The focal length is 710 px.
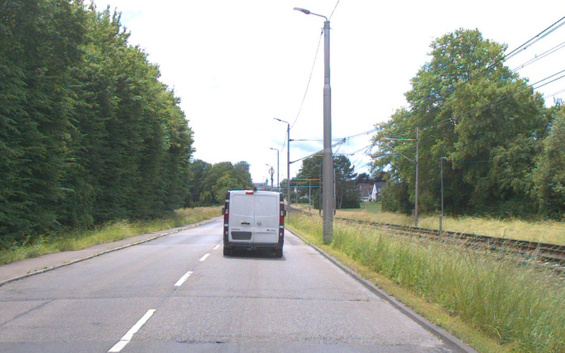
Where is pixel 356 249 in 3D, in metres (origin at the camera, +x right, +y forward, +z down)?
(2.14, 20.39, 2.00)

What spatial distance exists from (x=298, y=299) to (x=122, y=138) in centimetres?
3490

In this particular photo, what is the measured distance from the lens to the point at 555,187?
46.7 meters

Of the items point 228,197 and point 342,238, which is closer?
point 228,197

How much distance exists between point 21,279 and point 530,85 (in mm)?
52849

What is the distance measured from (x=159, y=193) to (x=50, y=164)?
3154 centimetres

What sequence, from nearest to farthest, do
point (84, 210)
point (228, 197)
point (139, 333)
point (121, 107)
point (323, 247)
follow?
point (139, 333)
point (228, 197)
point (323, 247)
point (84, 210)
point (121, 107)

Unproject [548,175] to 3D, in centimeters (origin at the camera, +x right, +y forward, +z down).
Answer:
(1912, 5118, -3)

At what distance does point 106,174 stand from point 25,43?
16.6 meters

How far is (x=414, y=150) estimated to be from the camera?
73815 mm

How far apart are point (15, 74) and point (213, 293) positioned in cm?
1604

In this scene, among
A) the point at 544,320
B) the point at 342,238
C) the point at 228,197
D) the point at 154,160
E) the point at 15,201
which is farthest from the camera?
the point at 154,160

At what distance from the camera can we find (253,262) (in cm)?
1930

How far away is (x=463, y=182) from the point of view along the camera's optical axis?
7065 centimetres

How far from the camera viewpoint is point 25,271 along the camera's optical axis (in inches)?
667

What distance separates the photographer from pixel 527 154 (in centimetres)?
5619

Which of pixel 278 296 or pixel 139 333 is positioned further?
pixel 278 296

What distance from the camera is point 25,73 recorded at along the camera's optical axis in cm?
2778

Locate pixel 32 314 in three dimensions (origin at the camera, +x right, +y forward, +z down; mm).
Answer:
(-3652, 10204, 1915)

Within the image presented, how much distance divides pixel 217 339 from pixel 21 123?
21549mm

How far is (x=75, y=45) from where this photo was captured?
30660mm

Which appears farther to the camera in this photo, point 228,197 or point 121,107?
point 121,107

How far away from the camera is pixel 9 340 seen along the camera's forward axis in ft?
27.1
